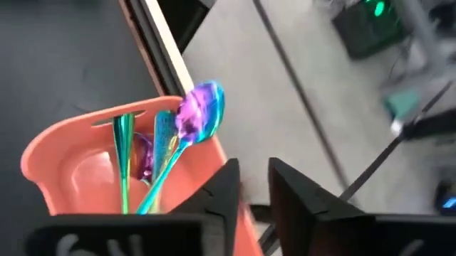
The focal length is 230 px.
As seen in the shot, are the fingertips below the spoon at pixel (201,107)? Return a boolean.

True.

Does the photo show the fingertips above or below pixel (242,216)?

Above.

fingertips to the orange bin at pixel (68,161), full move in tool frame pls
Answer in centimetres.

16.1 centimetres to the left, 4.6 centimetres down and 9.2 centimetres forward.

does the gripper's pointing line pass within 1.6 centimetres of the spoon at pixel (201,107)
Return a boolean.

False

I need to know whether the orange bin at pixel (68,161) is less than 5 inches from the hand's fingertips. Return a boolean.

False

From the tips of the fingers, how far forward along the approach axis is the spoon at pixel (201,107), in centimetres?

About 10.0 centimetres.

